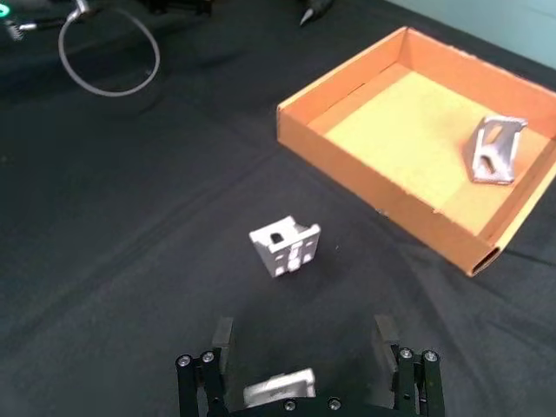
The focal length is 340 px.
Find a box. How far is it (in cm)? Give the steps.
Position in the image: (365, 187)
Edges: (342, 64), (537, 202)
Size in pixels = √((537 - 342)² + (202 - 64)²) = 239 px
True size ≈ 20.2 cm
Depth = focal length · true size / size in pixels = 340 · 20.2 / 239 = 28.7 cm
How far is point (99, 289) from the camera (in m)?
0.236
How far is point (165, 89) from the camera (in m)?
0.364
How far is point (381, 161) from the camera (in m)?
0.310
